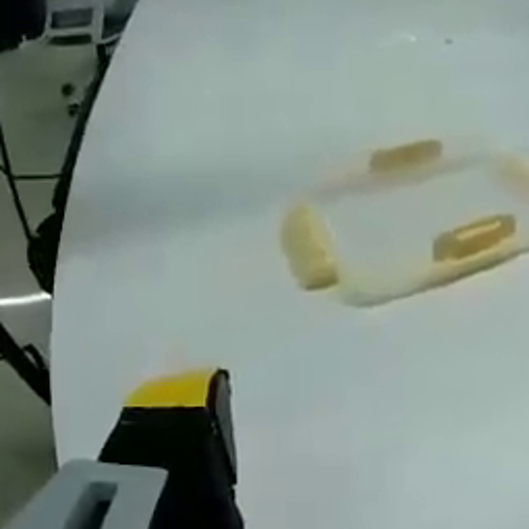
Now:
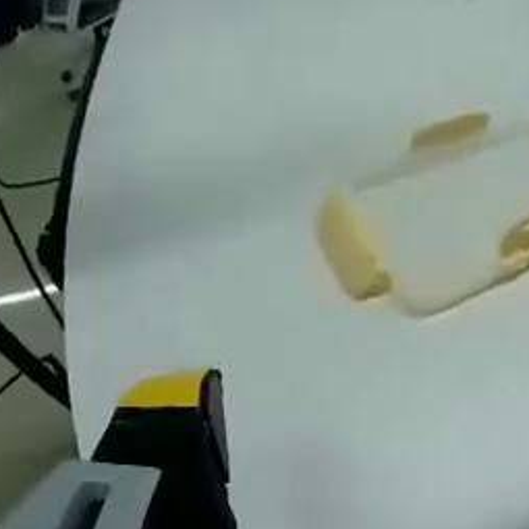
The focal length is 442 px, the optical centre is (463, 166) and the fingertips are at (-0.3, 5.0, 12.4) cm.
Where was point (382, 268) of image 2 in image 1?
[330, 264]
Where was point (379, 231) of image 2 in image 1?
[333, 234]
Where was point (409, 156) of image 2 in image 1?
[368, 174]
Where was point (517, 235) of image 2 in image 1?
[449, 242]
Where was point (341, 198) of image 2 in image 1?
[305, 206]
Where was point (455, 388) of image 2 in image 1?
[384, 368]
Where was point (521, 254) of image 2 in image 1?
[456, 260]
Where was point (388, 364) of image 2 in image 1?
[328, 343]
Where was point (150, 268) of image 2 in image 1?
[135, 257]
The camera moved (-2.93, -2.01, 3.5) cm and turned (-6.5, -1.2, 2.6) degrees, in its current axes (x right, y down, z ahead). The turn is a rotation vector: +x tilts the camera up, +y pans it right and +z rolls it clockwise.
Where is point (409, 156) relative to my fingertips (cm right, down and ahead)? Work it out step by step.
Match in image 1: (368, 174)
Lens distortion: small
Without the rotation = (368, 174) rotated by (6.5, 1.2, -2.6) degrees = (377, 128)
Disparity in x = 377 - 409 = -32 px
Pixels from centre = 377 - 463 = -86 px
Depth = (focal length · move right - pixels from centre · move ahead) / disparity = (442 · (-2.93) - (-86) · 3.5) / (-32) = (-1295.06 - (-301)) / (-32) = -994.06 / (-32) = 31.1 cm
Right of the camera = (x - centre x) · depth / focal length = (409 - 463) · 31.1 / 442 = -3.8 cm
Down from the camera = (y - centre y) · depth / focal length = (156 - 166) · 31.1 / 442 = -0.7 cm
From the fingertips = (right, down, depth) - fingertips = (-3.8, -0.7, 31.1) - (-0.3, 5.0, 12.4) = (-3.5, -5.7, 18.7) cm
Is that point where the fingertips would close? no
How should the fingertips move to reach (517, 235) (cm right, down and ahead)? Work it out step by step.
Match in image 1: (449, 242)
Lens distortion: small
Without the rotation = (449, 242) rotated by (6.5, 1.2, -2.6) degrees = (461, 191)
Disparity in x = 461 - 517 = -56 px
Pixels from centre = 461 - 463 = -2 px
Depth = (focal length · move right - pixels from centre · move ahead) / disparity = (442 · (-2.93) - (-2) · 3.5) / (-56) = (-1295.06 - (-7)) / (-56) = -1288.06 / (-56) = 23.0 cm
Right of the camera = (x - centre x) · depth / focal length = (517 - 463) · 23.0 / 442 = 2.8 cm
Down from the camera = (y - centre y) · depth / focal length = (235 - 166) · 23.0 / 442 = 3.6 cm
From the fingertips = (right, down, depth) - fingertips = (2.8, 3.6, 23.0) - (-0.3, 5.0, 12.4) = (3.1, -1.4, 10.6) cm
Is that point where the fingertips would close? no
